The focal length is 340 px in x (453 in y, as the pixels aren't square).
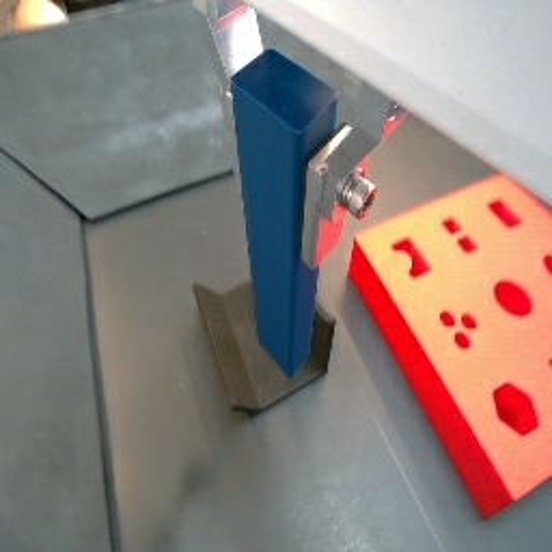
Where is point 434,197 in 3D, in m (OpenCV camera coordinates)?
(0.242, -0.087, 0.492)

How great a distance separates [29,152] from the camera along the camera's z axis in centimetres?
44.9

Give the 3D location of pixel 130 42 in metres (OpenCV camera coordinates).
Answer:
(-0.201, -0.253, 0.480)

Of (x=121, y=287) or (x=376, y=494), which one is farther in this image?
(x=121, y=287)

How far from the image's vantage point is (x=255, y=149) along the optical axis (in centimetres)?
12.5

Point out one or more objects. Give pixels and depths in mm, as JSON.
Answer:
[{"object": "bar", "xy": [279, 225], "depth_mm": 138}]

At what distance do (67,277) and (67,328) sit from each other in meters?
0.063

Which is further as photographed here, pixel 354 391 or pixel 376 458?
pixel 354 391

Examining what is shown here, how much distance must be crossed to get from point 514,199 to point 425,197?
0.359 ft

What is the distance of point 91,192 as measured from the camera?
0.474 metres

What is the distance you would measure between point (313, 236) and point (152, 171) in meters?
0.424

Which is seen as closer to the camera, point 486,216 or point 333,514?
point 333,514

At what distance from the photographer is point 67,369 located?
33.4cm

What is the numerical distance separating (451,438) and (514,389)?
0.206 ft

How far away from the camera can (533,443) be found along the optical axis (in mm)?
267

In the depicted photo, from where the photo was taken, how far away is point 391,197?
49.4 centimetres

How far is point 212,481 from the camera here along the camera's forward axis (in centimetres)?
30.6

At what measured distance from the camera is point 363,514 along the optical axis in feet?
0.951
